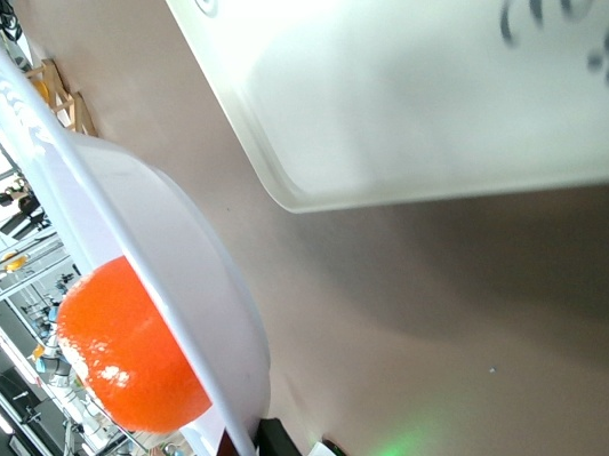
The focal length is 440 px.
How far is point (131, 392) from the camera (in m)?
0.154
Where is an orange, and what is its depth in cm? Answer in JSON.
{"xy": [118, 342], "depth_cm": 15.3}
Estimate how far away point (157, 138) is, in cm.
60.2
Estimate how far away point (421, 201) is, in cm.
25.6
